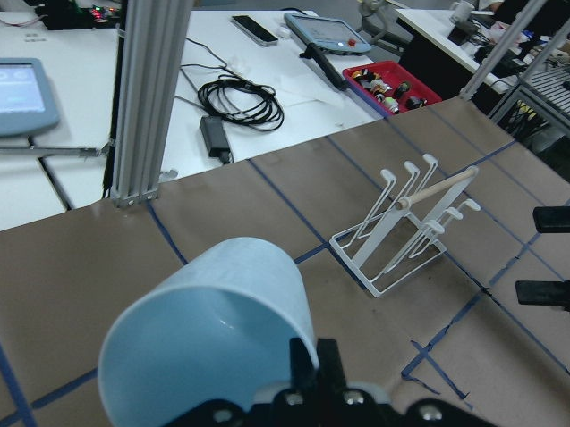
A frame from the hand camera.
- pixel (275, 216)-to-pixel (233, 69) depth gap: 0.423 m.
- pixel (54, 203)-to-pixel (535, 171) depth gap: 0.550 m.
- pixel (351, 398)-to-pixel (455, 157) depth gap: 1.012 m.
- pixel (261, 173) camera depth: 0.809 m.
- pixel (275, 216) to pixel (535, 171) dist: 0.931 m.
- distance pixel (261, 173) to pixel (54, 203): 0.364 m.
